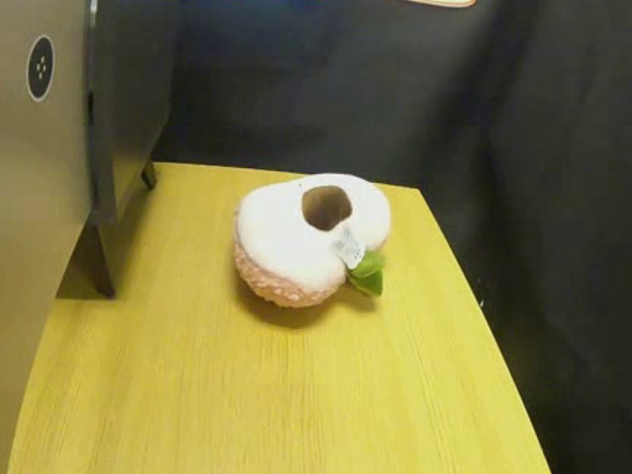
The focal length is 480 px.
Between the point at (174, 446) and the point at (417, 32), what's closest to the camera?
Answer: point at (174, 446)
Between the point at (32, 299) and the point at (332, 126), what's closest to the camera?
Answer: point at (32, 299)
Between the point at (306, 363) and the point at (256, 471), what's closest to the camera?
Answer: point at (256, 471)
what is distance of the point at (291, 392) to the camera
Use centimetres. Number only.
Answer: 37.8
